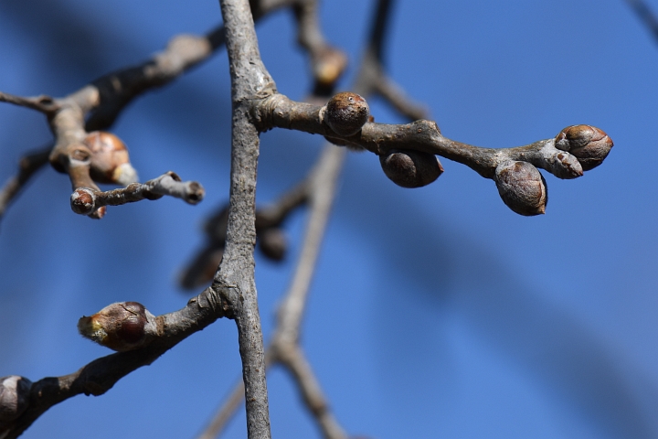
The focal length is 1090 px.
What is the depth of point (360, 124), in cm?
12.7
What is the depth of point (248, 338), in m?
0.123
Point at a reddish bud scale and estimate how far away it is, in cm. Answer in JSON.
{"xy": [120, 326], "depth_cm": 12.9}
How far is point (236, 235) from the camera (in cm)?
12.8
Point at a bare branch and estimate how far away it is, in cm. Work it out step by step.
Pixel: (137, 193)
Opposite edges: (70, 201), (201, 186)
Span in pixels = sqrt((201 - 70)^2 + (201 - 186)^2) = 132 px
Physical span: about 1.5 cm
Depth = focal length * physical span / span in pixels = 1090 * 1.5 / 132 = 12.4 cm
